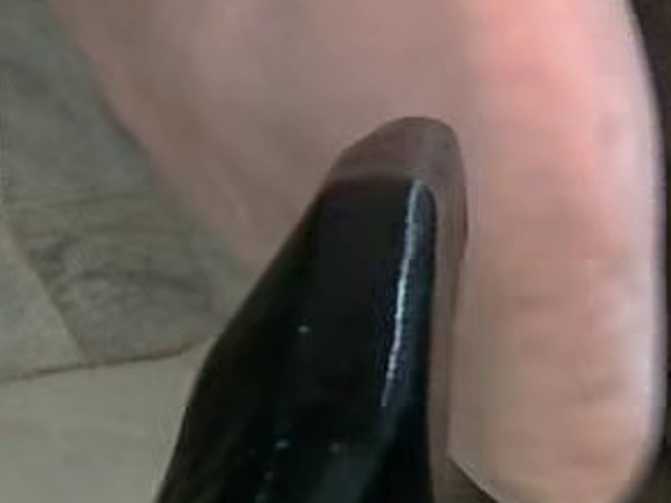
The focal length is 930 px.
The surface at (168, 324) — depth? Answer in a sentence.
In this image, the depth of the surface at (168, 324) is roughly 0.777 m.
The surface at (479, 104) — depth? Answer in a sentence.
In this image, the depth of the surface at (479, 104) is roughly 0.160 m.
The surface at (515, 56) — depth? Answer in a sentence.
In this image, the depth of the surface at (515, 56) is roughly 0.154 m.
